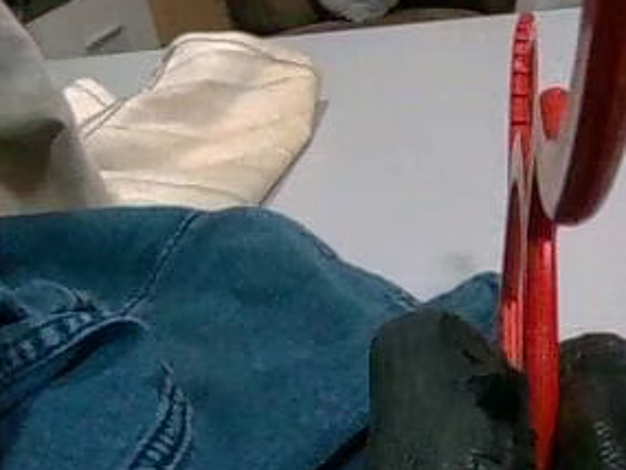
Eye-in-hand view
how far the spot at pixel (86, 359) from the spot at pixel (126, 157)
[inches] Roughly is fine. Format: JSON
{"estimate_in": 9}
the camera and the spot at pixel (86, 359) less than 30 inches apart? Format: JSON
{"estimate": true}
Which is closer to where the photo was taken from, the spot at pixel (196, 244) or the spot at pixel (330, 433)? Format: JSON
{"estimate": "spot at pixel (330, 433)"}
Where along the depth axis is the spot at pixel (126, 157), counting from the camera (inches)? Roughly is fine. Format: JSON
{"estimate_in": 19}
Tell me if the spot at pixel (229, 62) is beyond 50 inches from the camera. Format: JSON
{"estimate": false}
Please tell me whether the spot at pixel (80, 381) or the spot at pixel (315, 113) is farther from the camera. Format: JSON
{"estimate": "spot at pixel (315, 113)"}
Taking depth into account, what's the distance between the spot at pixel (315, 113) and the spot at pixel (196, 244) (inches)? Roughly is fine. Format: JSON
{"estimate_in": 11}
